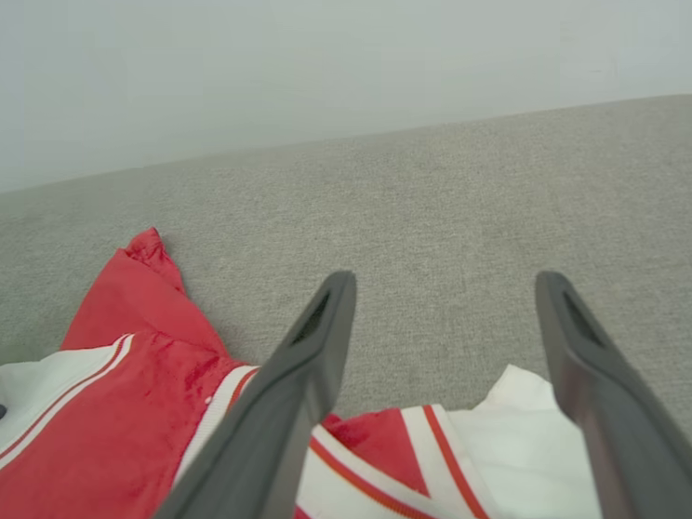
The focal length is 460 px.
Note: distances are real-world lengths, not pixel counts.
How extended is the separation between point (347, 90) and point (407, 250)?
1.187ft

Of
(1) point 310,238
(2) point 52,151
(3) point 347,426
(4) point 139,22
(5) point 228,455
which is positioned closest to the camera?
(5) point 228,455

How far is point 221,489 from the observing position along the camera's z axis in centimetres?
6.5

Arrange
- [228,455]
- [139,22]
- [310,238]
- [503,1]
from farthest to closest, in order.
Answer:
[139,22]
[503,1]
[310,238]
[228,455]

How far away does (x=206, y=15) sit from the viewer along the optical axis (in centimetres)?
55.1

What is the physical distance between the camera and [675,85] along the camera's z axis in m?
0.507

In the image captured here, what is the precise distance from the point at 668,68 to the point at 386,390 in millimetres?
561

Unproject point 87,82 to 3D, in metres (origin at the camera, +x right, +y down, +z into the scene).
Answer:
(-0.315, -0.220, 0.627)

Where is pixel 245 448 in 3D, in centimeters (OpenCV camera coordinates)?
(-1.4, 2.8, 7.1)

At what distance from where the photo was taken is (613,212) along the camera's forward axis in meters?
0.265

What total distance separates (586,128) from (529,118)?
0.056 m

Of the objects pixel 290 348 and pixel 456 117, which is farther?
pixel 456 117

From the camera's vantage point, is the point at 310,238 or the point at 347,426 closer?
the point at 347,426

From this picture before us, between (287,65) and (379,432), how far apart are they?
1.648 ft

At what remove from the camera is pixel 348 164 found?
15.73 inches

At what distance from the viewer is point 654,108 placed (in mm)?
367

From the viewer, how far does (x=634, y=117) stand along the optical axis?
356mm

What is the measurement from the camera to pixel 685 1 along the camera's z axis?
1.480ft

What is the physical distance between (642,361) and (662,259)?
0.241 feet

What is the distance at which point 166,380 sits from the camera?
0.730 feet

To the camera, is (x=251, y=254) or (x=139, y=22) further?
(x=139, y=22)

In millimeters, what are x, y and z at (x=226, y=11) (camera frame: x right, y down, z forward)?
(-132, -280, 545)

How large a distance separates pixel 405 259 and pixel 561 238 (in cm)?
9.6
